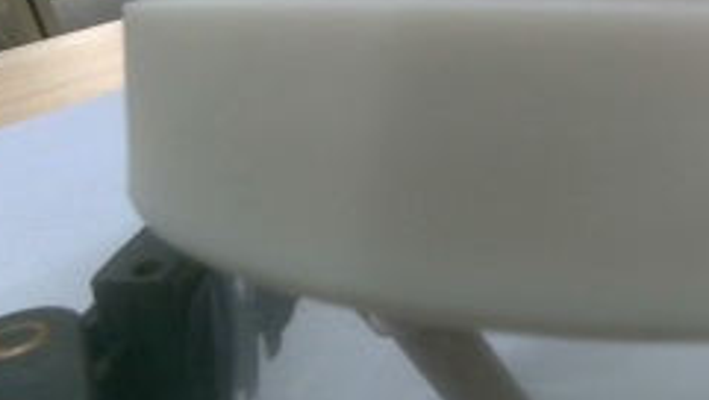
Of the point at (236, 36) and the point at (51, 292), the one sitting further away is the point at (51, 292).
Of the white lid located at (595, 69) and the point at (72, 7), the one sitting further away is the point at (72, 7).
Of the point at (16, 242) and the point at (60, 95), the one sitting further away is the point at (60, 95).
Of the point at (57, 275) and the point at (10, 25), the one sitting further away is the point at (10, 25).
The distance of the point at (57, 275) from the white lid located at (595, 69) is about 18cm.
